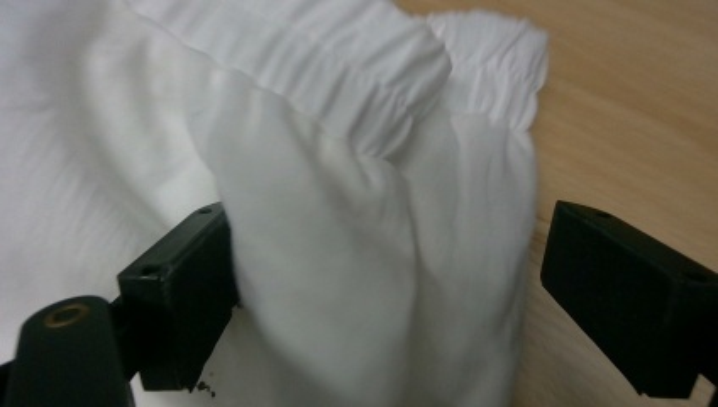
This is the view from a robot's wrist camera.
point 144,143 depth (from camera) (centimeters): 12.3
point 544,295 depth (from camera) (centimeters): 9.7
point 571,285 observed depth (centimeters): 8.6
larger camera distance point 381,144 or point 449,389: point 381,144
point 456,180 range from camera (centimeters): 11.1
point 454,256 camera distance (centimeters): 9.9
